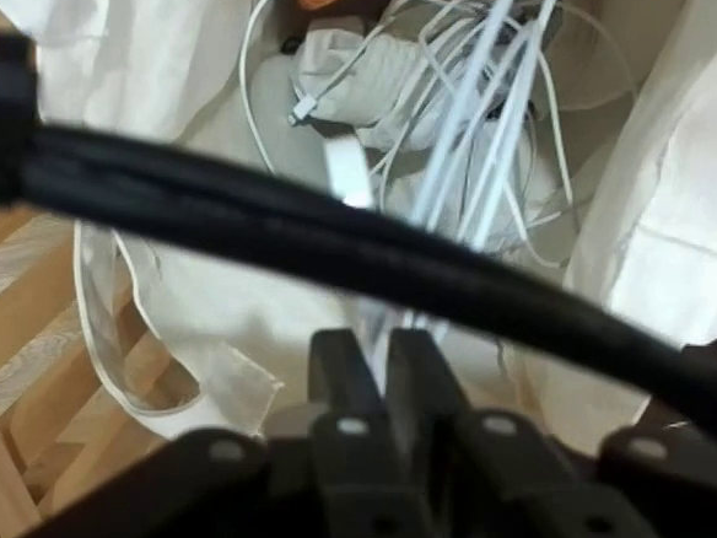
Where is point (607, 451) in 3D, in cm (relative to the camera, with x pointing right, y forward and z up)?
(3.3, 13.0, -2.5)

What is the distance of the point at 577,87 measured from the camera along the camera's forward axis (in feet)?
1.63

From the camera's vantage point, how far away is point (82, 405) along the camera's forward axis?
0.40 meters

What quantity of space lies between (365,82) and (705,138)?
0.912ft

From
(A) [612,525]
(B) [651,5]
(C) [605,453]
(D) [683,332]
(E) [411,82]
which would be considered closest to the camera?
(A) [612,525]

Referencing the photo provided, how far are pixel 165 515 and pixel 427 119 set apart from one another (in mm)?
462

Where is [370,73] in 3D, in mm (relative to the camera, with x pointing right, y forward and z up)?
(5, 547, 116)

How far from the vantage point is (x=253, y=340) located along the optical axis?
37.7 centimetres

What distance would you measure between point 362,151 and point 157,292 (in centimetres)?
24.5

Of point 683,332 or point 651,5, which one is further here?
point 651,5

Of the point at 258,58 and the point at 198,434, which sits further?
the point at 258,58

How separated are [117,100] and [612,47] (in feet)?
0.83

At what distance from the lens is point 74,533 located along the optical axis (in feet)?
0.32

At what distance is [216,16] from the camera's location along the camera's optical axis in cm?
41.7

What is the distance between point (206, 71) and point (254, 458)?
343 mm

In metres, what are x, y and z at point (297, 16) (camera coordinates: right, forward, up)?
(-0.039, 0.563, 0.155)

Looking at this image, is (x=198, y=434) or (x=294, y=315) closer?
(x=198, y=434)

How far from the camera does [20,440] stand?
363 millimetres

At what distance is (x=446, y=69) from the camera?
1.726ft

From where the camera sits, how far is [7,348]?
35.7 centimetres

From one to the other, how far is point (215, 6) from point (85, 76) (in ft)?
0.33

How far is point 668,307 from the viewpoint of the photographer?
32.3 centimetres

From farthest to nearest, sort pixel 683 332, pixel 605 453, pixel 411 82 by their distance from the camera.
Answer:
1. pixel 411 82
2. pixel 683 332
3. pixel 605 453
